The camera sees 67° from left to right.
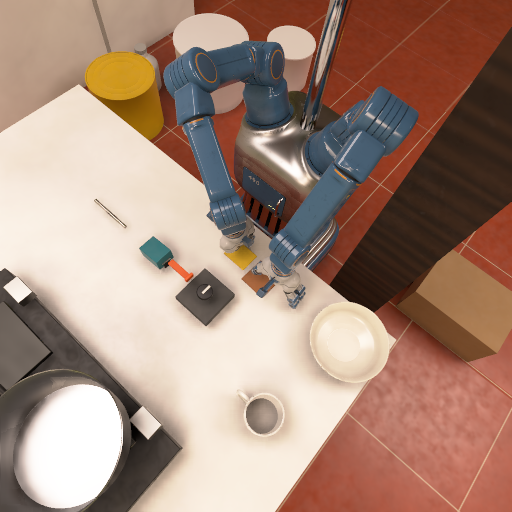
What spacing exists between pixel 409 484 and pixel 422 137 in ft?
6.106

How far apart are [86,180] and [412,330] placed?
1.535 meters

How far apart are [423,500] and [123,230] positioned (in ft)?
5.068

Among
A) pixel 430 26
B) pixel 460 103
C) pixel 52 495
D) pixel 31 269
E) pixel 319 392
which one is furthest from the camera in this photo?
pixel 430 26

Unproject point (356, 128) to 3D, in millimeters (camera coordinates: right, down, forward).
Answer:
(182, -231, 703)

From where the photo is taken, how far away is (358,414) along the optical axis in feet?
5.466

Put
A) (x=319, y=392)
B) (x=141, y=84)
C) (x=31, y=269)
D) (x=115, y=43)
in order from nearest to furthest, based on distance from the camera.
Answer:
(x=319, y=392) < (x=31, y=269) < (x=141, y=84) < (x=115, y=43)

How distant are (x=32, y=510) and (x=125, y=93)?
174.9cm

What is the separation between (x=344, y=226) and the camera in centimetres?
205.2

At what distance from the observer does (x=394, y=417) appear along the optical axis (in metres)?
1.672

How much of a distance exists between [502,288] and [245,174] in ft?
4.176

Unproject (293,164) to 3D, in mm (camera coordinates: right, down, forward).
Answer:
(114, -277, 1178)

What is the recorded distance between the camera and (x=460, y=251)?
2.042 metres

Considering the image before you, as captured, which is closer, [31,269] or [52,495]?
[52,495]

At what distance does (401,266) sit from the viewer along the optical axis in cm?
105.4

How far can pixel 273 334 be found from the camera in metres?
1.013

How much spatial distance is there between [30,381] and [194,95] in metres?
0.658

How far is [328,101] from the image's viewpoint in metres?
2.421

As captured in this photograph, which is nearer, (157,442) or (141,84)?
(157,442)

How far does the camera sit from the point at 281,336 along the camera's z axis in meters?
1.012

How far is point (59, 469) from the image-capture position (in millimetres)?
784

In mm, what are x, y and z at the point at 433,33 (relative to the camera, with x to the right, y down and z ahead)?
(1269, -1591, 2778)

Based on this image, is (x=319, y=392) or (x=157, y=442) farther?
(x=319, y=392)
